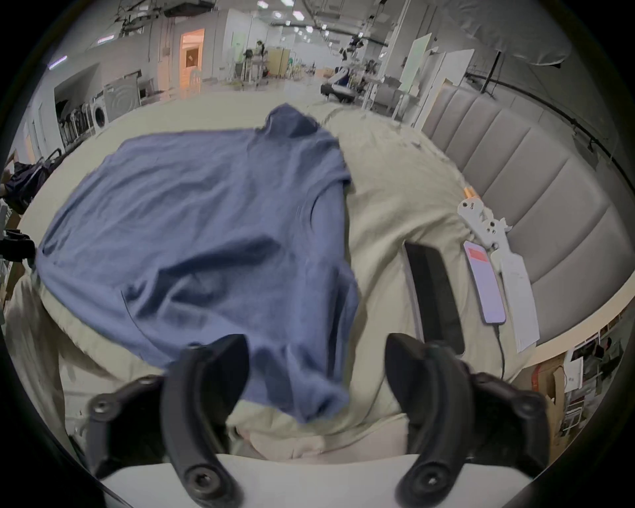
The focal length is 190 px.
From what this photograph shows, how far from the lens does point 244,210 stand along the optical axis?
226 millimetres

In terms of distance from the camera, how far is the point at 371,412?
5.05 inches

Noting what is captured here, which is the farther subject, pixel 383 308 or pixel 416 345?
pixel 383 308

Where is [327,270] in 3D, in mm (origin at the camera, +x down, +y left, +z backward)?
(14, -9, -169)

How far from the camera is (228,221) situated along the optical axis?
0.695 feet

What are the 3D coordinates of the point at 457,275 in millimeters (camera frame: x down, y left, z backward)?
(34, -221, -244)

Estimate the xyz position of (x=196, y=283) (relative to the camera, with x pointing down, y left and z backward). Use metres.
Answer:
(0.029, 0.119, -0.158)

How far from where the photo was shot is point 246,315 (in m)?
0.16

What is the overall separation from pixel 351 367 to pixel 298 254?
12.7 centimetres

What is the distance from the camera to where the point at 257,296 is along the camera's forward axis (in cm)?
17.0

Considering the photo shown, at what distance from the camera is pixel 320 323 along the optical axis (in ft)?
0.47

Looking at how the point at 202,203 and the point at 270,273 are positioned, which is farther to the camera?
the point at 202,203

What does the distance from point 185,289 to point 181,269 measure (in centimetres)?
2.4

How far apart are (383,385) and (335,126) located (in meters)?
0.61

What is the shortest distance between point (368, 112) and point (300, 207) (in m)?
0.90

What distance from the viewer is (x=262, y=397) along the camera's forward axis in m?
0.12

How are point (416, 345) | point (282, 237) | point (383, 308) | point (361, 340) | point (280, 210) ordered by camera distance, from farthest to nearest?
point (280, 210)
point (282, 237)
point (383, 308)
point (361, 340)
point (416, 345)

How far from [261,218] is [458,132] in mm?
841

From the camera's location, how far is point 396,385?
3.09 inches

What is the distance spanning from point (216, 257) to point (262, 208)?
0.09 metres

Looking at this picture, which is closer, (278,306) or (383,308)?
(278,306)

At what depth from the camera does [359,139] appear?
1.489ft

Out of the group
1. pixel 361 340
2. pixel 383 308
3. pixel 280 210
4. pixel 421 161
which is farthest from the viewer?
pixel 421 161
